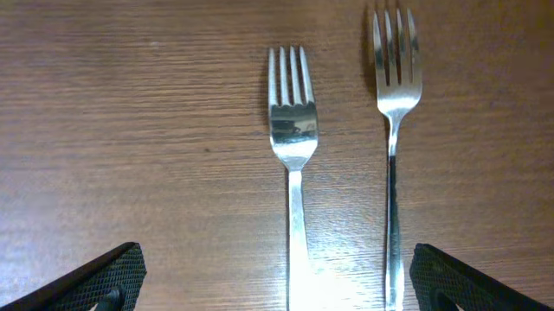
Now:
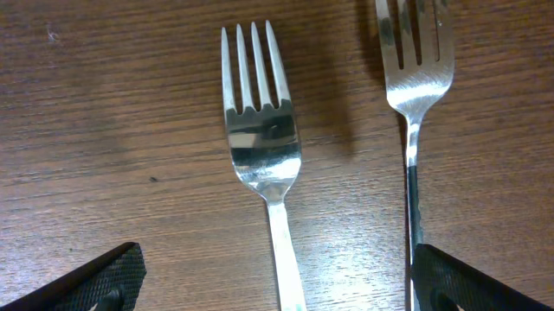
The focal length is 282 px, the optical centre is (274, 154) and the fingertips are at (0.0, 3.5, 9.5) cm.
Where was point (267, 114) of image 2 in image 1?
[298, 109]
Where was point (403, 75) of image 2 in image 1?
[389, 90]
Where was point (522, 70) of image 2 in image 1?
[469, 95]
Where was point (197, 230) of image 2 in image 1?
[234, 191]
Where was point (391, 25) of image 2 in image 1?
[383, 56]
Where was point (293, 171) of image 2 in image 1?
[311, 152]
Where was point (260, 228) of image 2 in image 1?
[280, 194]
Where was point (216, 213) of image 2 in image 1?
[249, 180]
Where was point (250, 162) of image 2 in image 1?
[283, 141]
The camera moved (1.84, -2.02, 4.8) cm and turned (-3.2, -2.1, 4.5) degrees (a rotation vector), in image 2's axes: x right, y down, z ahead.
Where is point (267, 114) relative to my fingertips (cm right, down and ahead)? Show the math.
In image 1: (298, 109)
Lens distortion: small
Without the rotation = (298, 109) rotated by (3.2, 2.1, -4.5) degrees = (304, 90)
Shift in x = 304 - 267 = 37 px
Pixels from centre = 304 - 274 = 30 px
Depth = (focal length · move right - pixels from centre · move ahead) / shift = (282 · 1.84 - 30 · 4.8) / 37 = (518.88 - 144) / 37 = 374.88 / 37 = 10.1 cm
Right of the camera = (x - centre x) · depth / focal length = (267 - 274) · 10.1 / 282 = -0.3 cm
Down from the camera = (y - centre y) · depth / focal length = (114 - 154) · 10.1 / 282 = -1.4 cm
From the fingertips = (right, down, depth) - fingertips = (-0.3, -1.4, 10.1) - (0.0, 3.5, 9.5) = (-0.3, -4.9, 0.6) cm
Between the fingers? no
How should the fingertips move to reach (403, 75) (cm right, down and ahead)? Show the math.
In image 1: (389, 90)
Lens distortion: small
Without the rotation = (389, 90) rotated by (3.2, 2.1, -4.5) degrees = (397, 62)
Shift in y = 62 - 75 = -13 px
Pixels from centre = 62 - 154 = -92 px
Depth = (focal length · move down - pixels from centre · move ahead) / shift = (282 · (-2.02) - (-92) · 4.8) / (-13) = (-569.64 - (-441.6)) / (-13) = -128.04 / (-13) = 9.8 cm
Right of the camera = (x - centre x) · depth / focal length = (403 - 274) · 9.8 / 282 = 4.5 cm
Down from the camera = (y - centre y) · depth / focal length = (75 - 154) · 9.8 / 282 = -2.7 cm
From the fingertips = (right, down, depth) - fingertips = (4.5, -2.7, 9.8) - (0.0, 3.5, 9.5) = (4.5, -6.2, 0.3) cm
Between the fingers? no
